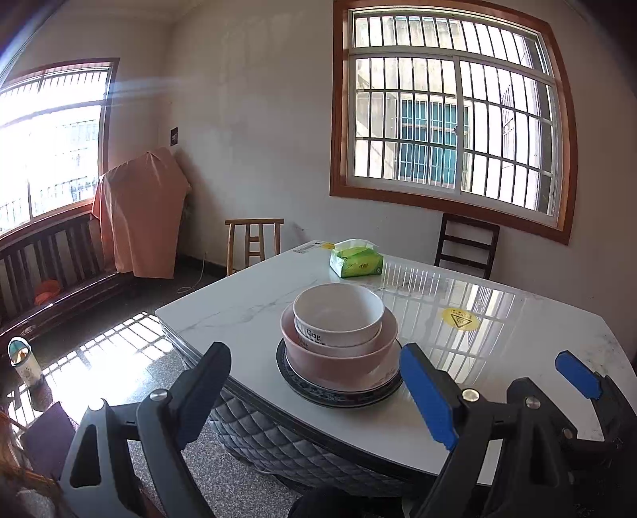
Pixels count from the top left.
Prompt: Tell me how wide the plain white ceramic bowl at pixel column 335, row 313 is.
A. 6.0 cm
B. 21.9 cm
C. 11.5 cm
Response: C

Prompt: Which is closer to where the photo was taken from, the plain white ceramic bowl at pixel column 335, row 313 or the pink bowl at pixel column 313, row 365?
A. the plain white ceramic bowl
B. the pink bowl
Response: B

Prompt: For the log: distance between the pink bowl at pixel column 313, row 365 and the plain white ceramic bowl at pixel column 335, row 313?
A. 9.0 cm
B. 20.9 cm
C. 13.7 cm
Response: A

